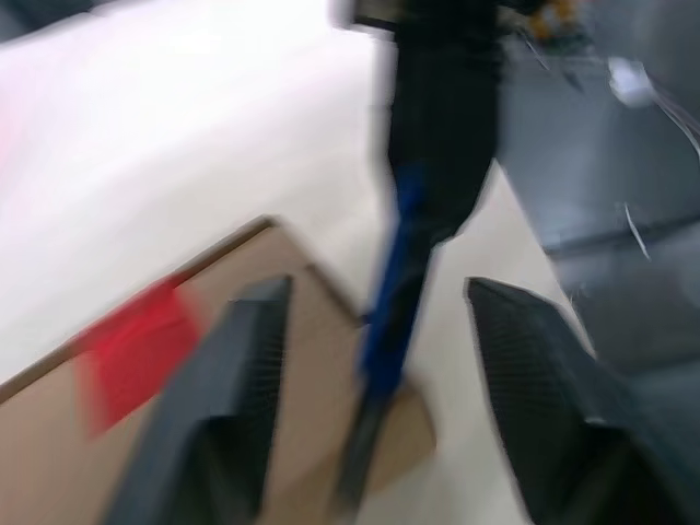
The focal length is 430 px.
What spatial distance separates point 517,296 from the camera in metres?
0.083

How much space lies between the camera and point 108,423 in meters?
0.153

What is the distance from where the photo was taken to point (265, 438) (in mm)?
73

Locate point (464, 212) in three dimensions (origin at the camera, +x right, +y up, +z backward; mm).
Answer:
(31, 14, -116)

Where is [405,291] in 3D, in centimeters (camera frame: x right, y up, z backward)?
(1.5, -0.7, -11.3)

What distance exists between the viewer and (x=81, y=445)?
15.0 centimetres

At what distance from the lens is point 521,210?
0.807 feet

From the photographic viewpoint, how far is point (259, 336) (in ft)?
0.234

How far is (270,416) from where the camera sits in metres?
0.076

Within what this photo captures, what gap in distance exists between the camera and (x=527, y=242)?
23.0cm

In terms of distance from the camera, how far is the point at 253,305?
8.0 centimetres
